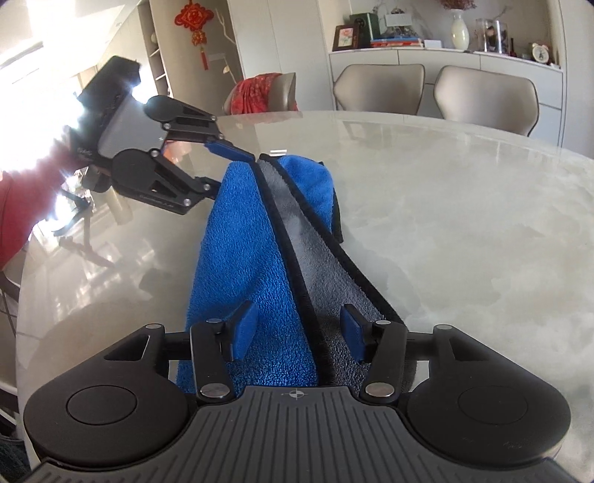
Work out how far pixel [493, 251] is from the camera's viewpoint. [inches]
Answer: 8.0 in
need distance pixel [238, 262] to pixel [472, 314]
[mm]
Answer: 163 mm
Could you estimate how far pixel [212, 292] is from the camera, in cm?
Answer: 16.2 cm
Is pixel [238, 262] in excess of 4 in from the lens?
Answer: yep
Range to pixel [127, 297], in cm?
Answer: 23.9 cm
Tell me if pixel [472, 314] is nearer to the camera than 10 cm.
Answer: nope
